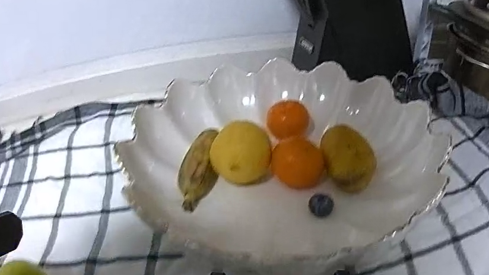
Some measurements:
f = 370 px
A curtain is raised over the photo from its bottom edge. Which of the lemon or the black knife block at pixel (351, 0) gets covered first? The lemon
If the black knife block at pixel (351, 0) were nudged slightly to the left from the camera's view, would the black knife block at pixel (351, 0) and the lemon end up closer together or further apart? Closer together
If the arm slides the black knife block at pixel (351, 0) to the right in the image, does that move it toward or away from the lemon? Away from
